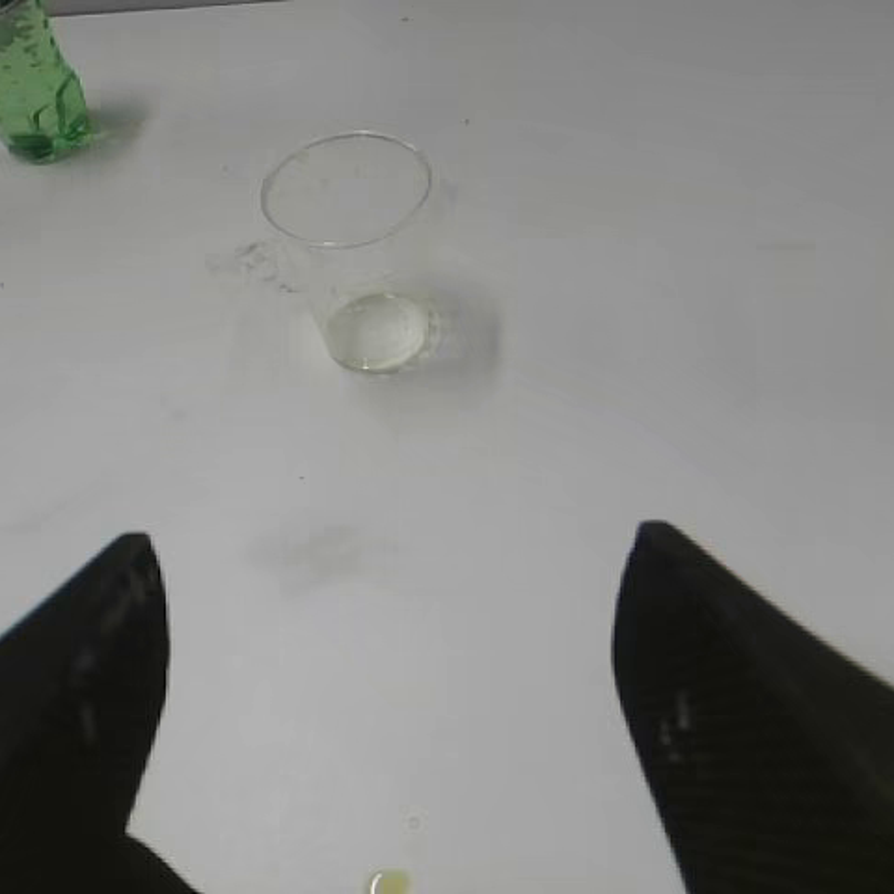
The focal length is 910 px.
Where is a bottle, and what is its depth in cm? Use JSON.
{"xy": [32, 94], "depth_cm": 54.3}
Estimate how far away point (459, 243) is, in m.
0.484
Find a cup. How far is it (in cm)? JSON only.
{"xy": [347, 196], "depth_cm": 41.0}
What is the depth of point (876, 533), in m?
0.360
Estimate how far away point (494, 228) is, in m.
0.487
